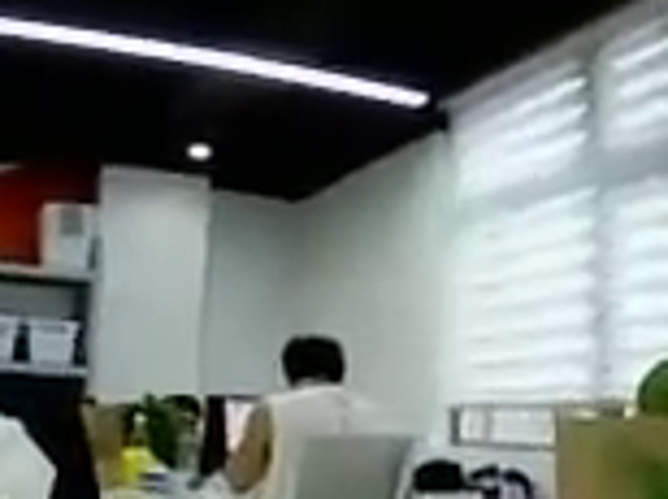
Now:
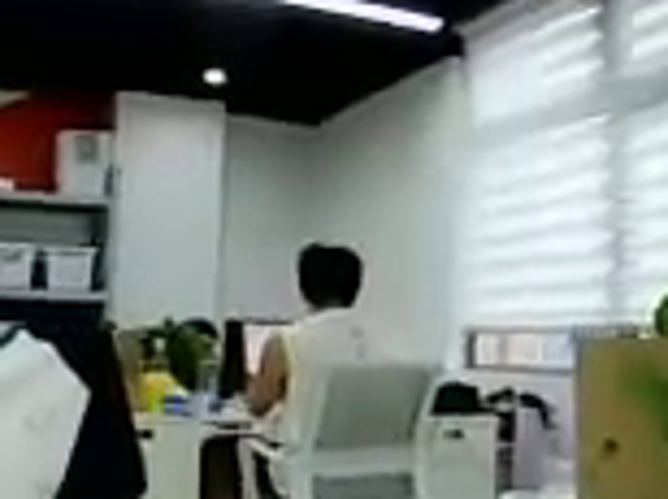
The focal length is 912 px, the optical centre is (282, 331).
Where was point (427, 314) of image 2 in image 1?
[410, 390]
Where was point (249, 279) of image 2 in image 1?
[232, 356]
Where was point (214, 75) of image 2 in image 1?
[199, 150]
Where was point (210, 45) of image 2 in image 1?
[196, 120]
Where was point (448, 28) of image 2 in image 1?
[434, 103]
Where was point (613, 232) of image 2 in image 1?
[598, 306]
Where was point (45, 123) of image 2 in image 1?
[30, 195]
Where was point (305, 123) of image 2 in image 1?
[290, 199]
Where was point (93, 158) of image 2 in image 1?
[77, 231]
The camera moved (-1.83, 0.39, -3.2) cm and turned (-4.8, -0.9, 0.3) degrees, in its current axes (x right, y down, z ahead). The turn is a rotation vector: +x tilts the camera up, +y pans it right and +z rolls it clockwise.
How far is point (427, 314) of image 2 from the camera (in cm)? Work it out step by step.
Match in image 1: (410, 390)
Lens distortion: small
Without the rotation = (410, 390) rotated by (4.8, 0.9, -0.3) degrees = (425, 313)
Disparity in x = 425 − 427 = -2 px, too small to triangulate
Depth ≈ 476.0 cm
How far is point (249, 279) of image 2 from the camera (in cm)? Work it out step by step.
Match in image 1: (232, 356)
Lens distortion: small
Without the rotation = (232, 356) rotated by (4.8, 0.9, -0.3) degrees = (246, 280)
Disparity in x = 246 − 249 = -3 px, too small to triangulate
Depth ≈ 576.2 cm
